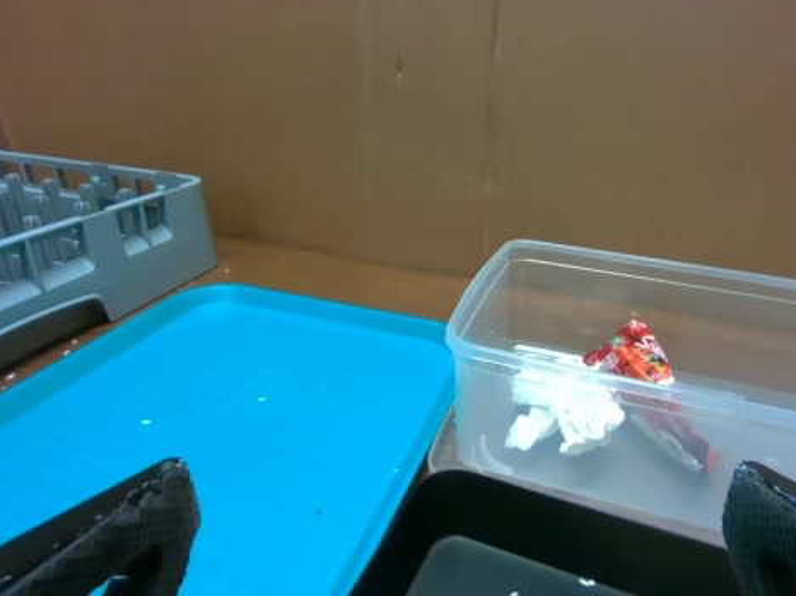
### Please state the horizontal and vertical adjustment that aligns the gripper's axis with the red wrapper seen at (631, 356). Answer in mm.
right by 130mm, down by 152mm

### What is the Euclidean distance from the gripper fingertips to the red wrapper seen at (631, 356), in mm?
353mm

